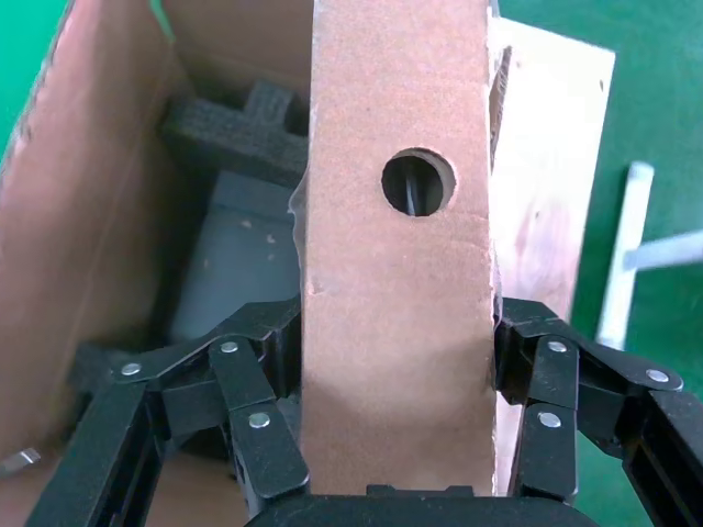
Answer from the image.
* **estimated 3D distance, the spot at (40, 452) to the spot at (36, 56):** 41.9 centimeters.
* **lens-to-spot at (159, 280) distance:** 54.2 centimeters.
* **the spot at (36, 56) depth:** 54.1 centimeters.
* **larger camera distance the spot at (40, 452) or the spot at (180, 211):** The spot at (180, 211).
